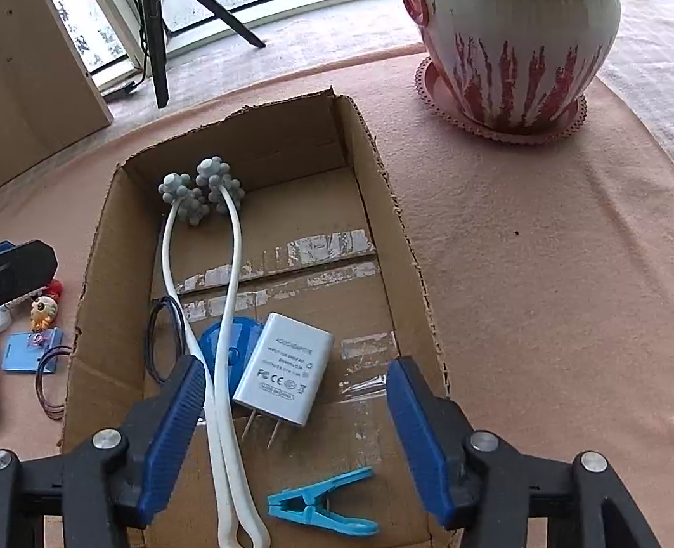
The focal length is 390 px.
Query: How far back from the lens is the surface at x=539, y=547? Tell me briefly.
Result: From where the picture was taken, the surface at x=539, y=547 is about 5.4 in away.
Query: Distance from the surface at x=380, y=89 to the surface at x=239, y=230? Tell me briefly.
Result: distance from the surface at x=239, y=230 to the surface at x=380, y=89 is roughly 7.8 in
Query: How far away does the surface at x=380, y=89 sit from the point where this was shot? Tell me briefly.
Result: The surface at x=380, y=89 sits 12.7 in from the camera.
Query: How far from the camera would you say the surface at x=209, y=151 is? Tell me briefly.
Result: The distance between the lens and the surface at x=209, y=151 is 9.7 in.
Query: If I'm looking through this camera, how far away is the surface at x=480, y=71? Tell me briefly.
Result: Along the camera's viewing axis, the surface at x=480, y=71 is 8.4 in out.
